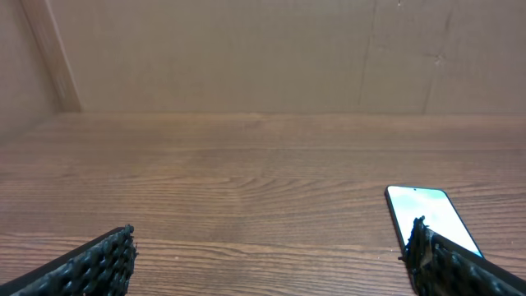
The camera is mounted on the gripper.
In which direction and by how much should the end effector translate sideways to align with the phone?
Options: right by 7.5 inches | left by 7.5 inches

right by 7.5 inches

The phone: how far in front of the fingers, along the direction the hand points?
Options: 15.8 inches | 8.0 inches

8.0 inches

